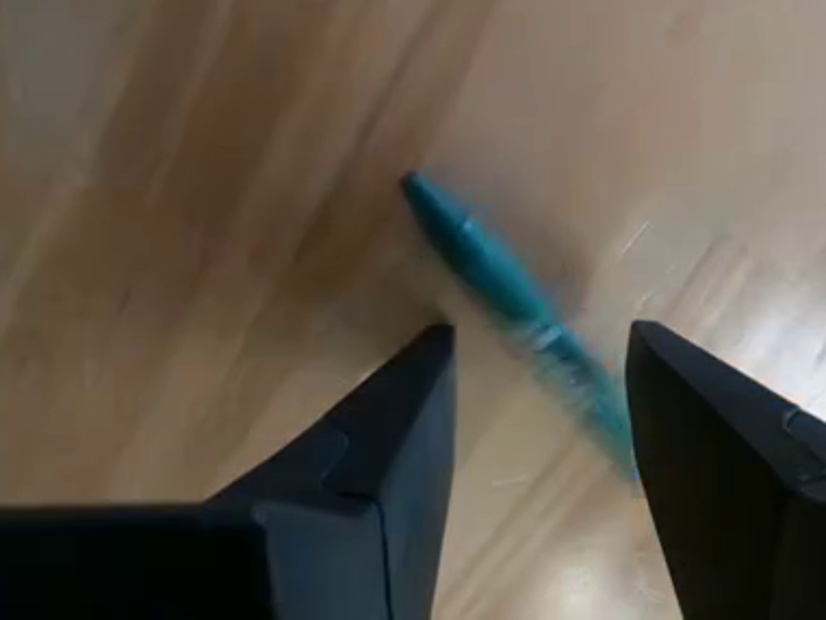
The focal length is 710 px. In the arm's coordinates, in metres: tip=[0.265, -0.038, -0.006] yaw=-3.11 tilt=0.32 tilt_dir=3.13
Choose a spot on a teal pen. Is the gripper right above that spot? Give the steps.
Teal pen: pixel (491, 274)
Going straight down, the gripper lands at: (521, 336)
Error right in the image ≈ -0.006 m
Error up in the image ≈ 0.012 m
Image right, in the arm's axes = (cos(yaw), sin(yaw)) = (cos(-3.11), sin(-3.11)) = (-1.000, -0.032)
Image up, in the arm's axes = (-sin(yaw), cos(yaw)) = (0.032, -1.000)
Move = error right × image right + error up × image up = -0.006 × (-1.000, -0.032) + 0.012 × (0.032, -1.000) = (0.006, -0.012) m
New position = tip + move = (0.265, -0.038) + (0.006, -0.012) = (0.271, -0.050) m
Length of the move = √(0.006² + (-0.012)²) = 0.013 m
Lined up (within 0.02 m)? 0.013 < 0.02, so yes
